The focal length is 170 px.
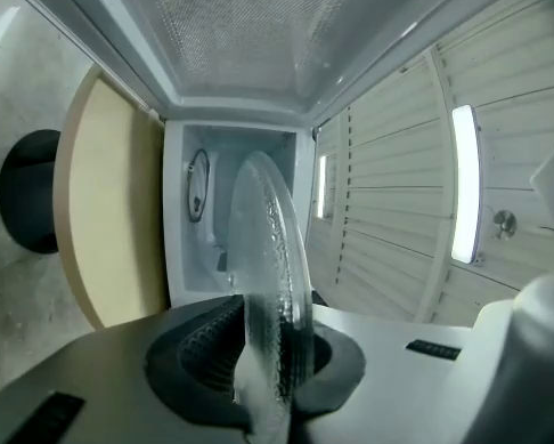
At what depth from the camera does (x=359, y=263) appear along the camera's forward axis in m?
2.992

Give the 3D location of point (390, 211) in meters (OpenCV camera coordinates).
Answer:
(1.674, -0.135, 2.375)

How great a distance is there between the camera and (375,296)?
252.4 centimetres

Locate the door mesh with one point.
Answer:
[249,0]

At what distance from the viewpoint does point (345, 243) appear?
11.208ft

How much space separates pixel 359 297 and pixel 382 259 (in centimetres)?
85.3

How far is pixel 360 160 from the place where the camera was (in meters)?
2.982

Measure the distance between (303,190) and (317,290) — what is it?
4013 mm

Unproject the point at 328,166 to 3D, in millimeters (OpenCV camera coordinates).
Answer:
(1157, -1208, 3663)

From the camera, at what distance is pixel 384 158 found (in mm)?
2435

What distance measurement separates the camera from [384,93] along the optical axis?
2.213 metres

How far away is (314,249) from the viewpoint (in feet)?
15.334

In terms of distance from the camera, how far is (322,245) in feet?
13.957

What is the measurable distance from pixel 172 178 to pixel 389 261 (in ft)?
9.411

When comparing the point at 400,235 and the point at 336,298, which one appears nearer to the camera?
the point at 400,235

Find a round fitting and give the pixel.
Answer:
(197,186)

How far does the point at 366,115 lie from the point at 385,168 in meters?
1.111

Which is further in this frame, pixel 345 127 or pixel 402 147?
pixel 345 127

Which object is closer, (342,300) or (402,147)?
(402,147)

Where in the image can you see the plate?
(273, 287)
